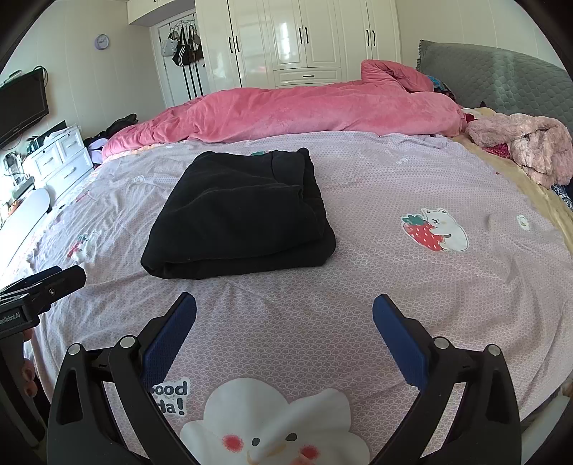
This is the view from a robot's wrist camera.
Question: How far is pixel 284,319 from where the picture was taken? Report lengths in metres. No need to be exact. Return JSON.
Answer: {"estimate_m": 0.17}

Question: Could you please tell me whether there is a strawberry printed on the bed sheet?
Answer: Yes, there is.

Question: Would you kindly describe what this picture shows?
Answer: A bedroom with a large bed covered by a pale patterned sheet, with a folded black cloth item lying on it, a bunched-up pink cover behind it, and white wardrobes in the background.

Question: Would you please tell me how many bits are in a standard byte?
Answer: Eight bits

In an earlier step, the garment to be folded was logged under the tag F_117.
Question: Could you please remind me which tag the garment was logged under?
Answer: F_117

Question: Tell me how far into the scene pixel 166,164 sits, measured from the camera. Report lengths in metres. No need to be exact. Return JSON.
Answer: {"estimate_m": 0.48}

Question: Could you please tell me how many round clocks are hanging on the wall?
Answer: One

